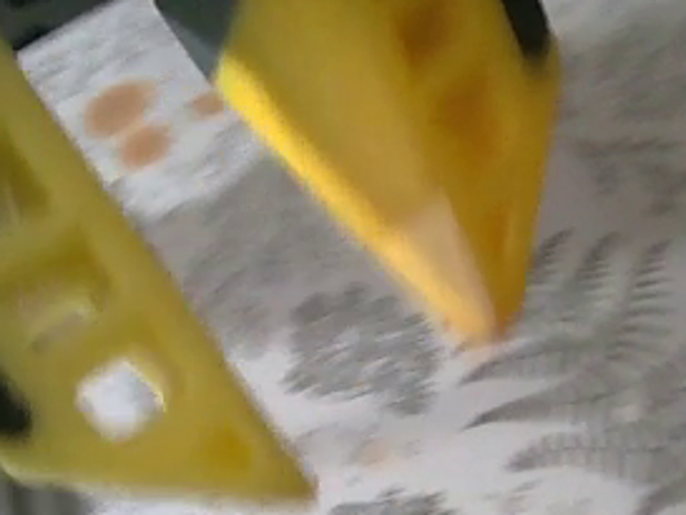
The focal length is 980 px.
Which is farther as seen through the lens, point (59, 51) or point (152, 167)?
point (59, 51)

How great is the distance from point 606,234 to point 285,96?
0.250 m

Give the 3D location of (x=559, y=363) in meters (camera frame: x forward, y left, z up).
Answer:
(0.336, -0.076, -0.037)

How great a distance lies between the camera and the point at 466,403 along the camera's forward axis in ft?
1.111

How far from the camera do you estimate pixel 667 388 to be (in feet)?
1.038

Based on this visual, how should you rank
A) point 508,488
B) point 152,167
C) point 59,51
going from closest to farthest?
point 508,488, point 152,167, point 59,51

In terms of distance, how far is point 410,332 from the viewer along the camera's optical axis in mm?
367

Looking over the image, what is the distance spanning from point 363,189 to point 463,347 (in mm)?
226

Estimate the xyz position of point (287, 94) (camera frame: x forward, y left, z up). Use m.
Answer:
(0.140, 0.007, 0.022)

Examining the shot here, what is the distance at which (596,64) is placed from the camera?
1.407 ft

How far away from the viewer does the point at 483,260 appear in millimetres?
125

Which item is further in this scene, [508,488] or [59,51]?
[59,51]

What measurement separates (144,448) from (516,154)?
0.195 ft

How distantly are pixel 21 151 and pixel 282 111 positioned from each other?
49mm

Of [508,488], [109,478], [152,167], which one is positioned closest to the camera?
[109,478]

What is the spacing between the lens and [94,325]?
0.105 m

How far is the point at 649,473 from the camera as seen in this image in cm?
29.9

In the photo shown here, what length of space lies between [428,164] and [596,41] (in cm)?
34.3

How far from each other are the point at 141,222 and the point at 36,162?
361 millimetres

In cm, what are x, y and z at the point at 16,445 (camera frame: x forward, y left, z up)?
(10.3, 3.3, -2.0)

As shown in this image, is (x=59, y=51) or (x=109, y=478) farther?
(x=59, y=51)

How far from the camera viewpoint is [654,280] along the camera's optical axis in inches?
13.63

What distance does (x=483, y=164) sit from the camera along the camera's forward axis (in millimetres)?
126
